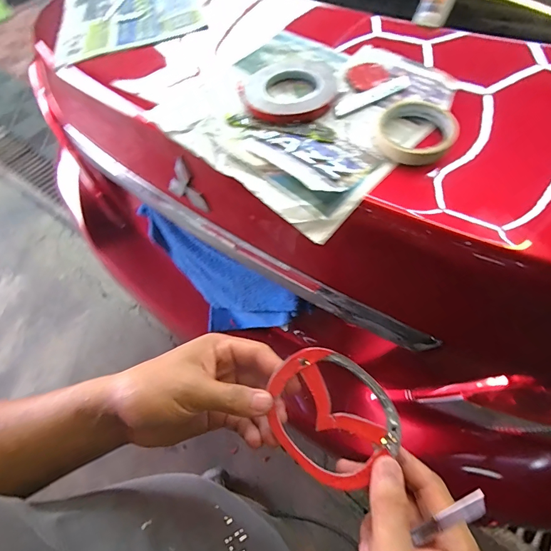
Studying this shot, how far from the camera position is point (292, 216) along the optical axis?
1.364 ft

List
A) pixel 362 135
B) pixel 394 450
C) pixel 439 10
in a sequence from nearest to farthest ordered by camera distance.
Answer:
pixel 394 450, pixel 362 135, pixel 439 10

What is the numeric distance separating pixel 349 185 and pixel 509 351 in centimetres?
41.5

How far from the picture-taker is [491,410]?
53.9 cm

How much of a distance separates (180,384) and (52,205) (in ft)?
8.415

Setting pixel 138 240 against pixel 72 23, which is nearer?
pixel 72 23

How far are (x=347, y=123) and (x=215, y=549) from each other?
0.476 meters

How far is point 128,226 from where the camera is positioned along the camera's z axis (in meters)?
1.067

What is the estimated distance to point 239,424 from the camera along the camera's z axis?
32.2 centimetres

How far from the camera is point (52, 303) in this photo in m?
1.812

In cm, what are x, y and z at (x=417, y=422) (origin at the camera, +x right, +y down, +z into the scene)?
(24.2, 25.1, 63.5)

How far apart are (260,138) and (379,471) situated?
1.282 ft

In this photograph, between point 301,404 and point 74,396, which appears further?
point 301,404

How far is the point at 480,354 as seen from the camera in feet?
2.055

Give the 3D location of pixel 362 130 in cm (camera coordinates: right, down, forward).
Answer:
(10.9, -18.3, 47.0)

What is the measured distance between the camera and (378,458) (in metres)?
0.258

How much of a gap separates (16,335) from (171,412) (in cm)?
189.1

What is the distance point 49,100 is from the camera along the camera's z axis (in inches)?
35.77

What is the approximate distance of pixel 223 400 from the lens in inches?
10.96

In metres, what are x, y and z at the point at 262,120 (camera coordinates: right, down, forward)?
(-0.018, -0.203, 0.488)

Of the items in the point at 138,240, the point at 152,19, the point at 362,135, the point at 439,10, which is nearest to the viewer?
the point at 362,135

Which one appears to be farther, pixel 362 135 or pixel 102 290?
pixel 102 290

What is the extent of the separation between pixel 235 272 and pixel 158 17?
49.1cm
